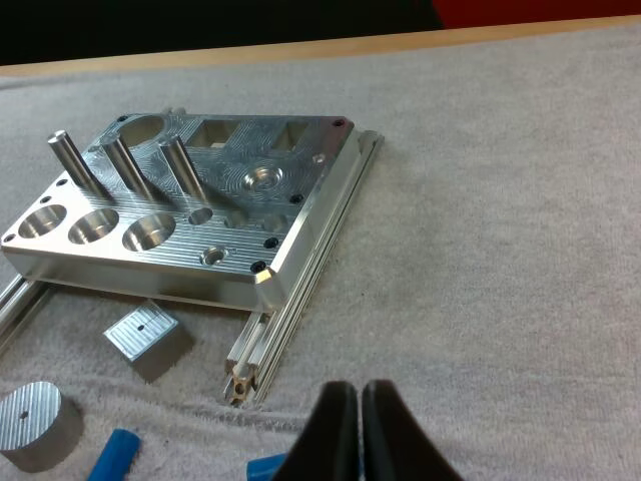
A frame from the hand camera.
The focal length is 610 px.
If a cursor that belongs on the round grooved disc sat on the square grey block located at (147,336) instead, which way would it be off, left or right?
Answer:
Right
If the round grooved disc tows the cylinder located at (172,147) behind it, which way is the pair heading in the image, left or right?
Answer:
Left
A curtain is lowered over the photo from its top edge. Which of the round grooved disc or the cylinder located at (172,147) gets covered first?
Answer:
The cylinder
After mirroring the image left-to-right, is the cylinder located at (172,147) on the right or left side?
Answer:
Right
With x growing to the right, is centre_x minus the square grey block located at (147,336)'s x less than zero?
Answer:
No
